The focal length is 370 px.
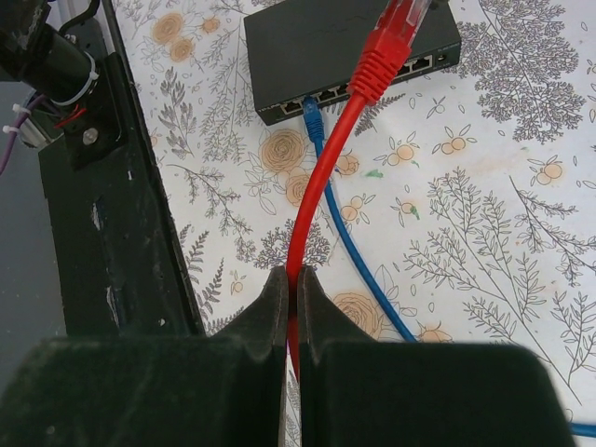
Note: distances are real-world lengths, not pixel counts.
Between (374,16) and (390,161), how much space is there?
11.4cm

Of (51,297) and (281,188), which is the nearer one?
(281,188)

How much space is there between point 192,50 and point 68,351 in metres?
0.395

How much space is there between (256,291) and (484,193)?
6.93 inches

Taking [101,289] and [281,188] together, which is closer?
[281,188]

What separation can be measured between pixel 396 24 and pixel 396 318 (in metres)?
0.178

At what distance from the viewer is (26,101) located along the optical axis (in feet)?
1.389

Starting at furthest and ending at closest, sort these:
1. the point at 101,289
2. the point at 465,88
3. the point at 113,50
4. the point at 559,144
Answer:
the point at 113,50 → the point at 101,289 → the point at 465,88 → the point at 559,144

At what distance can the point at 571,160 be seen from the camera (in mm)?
232

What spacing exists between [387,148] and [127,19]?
350 mm

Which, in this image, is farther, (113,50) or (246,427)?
(113,50)

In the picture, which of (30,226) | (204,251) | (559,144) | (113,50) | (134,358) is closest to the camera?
(134,358)

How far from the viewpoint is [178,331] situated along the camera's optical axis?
0.291 m

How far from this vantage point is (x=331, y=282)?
0.859ft

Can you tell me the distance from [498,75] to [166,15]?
342 millimetres

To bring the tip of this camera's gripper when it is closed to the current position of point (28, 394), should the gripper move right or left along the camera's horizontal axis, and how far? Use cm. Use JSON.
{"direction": "left", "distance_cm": 2.2}

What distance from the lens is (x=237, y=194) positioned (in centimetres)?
30.6

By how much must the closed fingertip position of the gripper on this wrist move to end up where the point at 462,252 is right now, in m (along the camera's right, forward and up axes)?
(0.109, 0.090, 0.003)

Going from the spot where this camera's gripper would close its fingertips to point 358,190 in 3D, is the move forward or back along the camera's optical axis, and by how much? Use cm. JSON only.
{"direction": "forward", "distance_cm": 12.4}

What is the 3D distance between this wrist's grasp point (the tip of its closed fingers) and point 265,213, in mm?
149

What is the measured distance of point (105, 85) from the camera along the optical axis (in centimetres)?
38.9

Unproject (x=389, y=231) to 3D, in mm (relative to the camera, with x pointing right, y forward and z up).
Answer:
(64, 258, -3)

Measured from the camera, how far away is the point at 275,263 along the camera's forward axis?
11.02 inches

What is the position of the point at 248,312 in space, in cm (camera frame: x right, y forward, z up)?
(-1.3, 9.6, -2.2)

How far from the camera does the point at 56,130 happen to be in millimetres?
404

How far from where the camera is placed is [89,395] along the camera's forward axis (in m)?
0.031

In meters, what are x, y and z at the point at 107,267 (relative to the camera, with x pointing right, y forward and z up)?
(-0.174, 0.331, -0.037)
